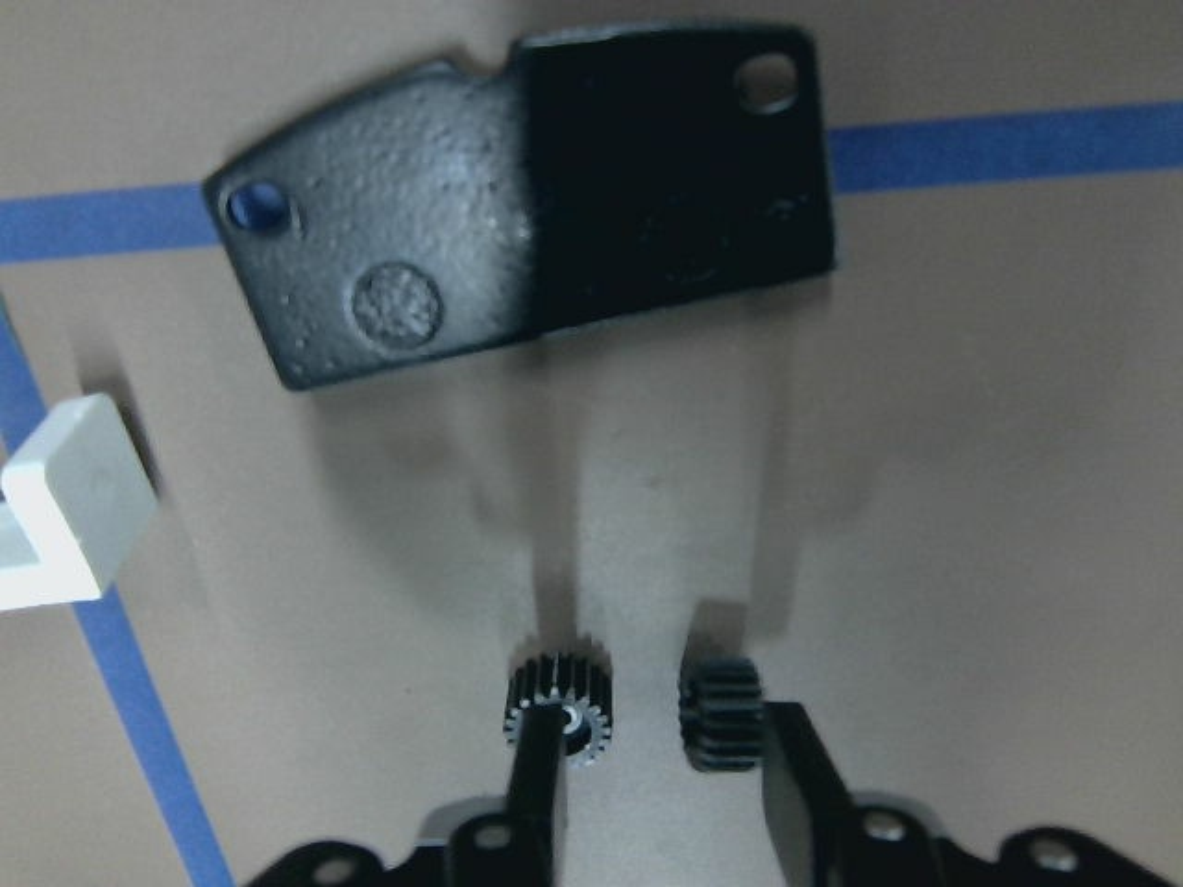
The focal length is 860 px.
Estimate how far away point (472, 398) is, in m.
0.150
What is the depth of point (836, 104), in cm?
13.0
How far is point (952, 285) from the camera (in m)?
0.142
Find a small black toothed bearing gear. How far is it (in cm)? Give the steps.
Position in the image: (721, 697)
Edge pixels: (720, 658), (720, 771)
Size in pixels = 771 - 658 = 113 px
Physical size ≈ 2.2 cm
Distance from the camera = focal length · physical size / size in pixels = 860 · 2.2 / 113 = 16.7 cm
